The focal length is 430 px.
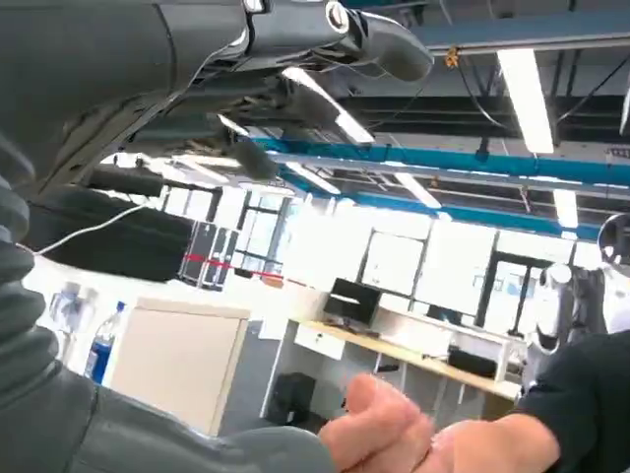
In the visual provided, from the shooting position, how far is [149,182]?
0.664 metres

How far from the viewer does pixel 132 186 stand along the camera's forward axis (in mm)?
651

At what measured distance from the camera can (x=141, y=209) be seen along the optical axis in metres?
0.637

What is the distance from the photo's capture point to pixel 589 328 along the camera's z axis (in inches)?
68.33

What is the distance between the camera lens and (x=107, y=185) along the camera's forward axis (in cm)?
63.2

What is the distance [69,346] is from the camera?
2.891ft
